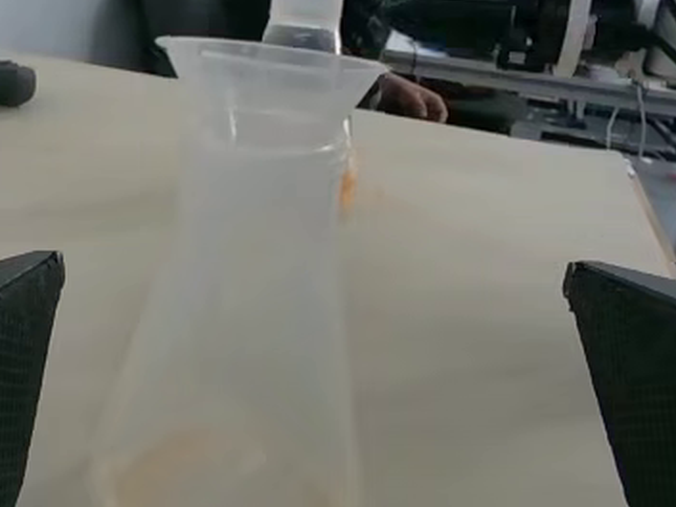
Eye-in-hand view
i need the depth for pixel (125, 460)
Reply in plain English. In camera coordinates, pixel (125, 460) has a depth of 246 mm.
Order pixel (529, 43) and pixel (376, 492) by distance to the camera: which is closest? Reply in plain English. Comparing pixel (529, 43) and pixel (376, 492), the smaller distance from the camera belongs to pixel (376, 492).
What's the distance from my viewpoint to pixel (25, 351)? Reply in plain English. Seen from the camera, pixel (25, 351) lies at a depth of 84 mm.
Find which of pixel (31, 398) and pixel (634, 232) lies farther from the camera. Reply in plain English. Of the pair pixel (31, 398) and pixel (634, 232), the one farther out is pixel (634, 232).
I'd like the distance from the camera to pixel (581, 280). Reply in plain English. The distance from the camera to pixel (581, 280) is 105 mm.
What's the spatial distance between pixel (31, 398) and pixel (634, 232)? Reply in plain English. The Euclidean distance from pixel (31, 398) to pixel (634, 232) measures 520 mm.
